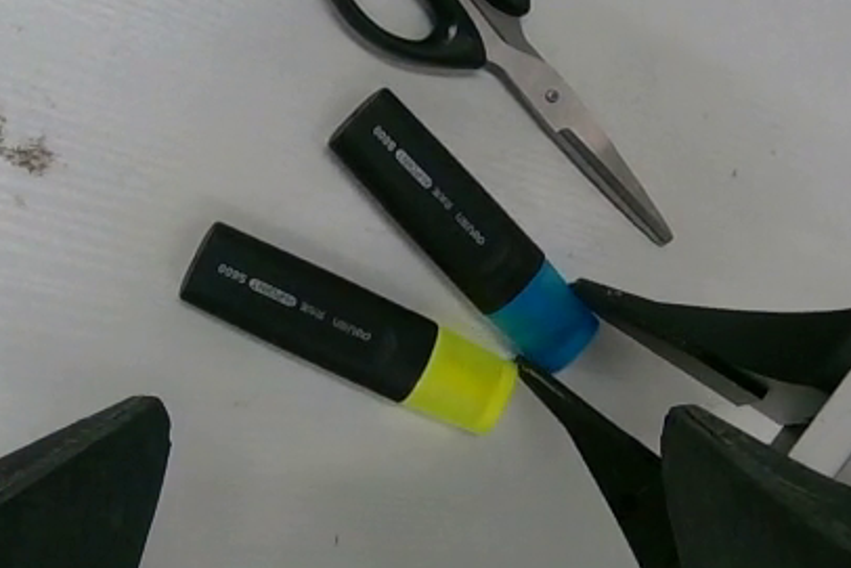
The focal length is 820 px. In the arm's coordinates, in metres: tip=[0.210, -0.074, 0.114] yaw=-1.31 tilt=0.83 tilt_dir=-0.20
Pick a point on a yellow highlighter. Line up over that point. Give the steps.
Yellow highlighter: at (250, 284)
Going straight down, the gripper lands at: (279, 336)
Error right in the image ≈ -0.007 m
Error up in the image ≈ 0.015 m
Image right, in the arm's axes = (cos(yaw), sin(yaw)) = (cos(-1.31), sin(-1.31)) = (0.258, -0.966)
Image up, in the arm's axes = (-sin(yaw), cos(yaw)) = (0.966, 0.258)
Move = error right × image right + error up × image up = -0.007 × (0.258, -0.966) + 0.015 × (0.966, 0.258) = (0.013, 0.011) m
New position = tip + move = (0.210, -0.074) + (0.013, 0.011) = (0.223, -0.063) m
Length of the move = √(0.013² + 0.011²) = 0.017 m
Lined up to begin with (within 0.02 m)? 0.017 < 0.02, so yes
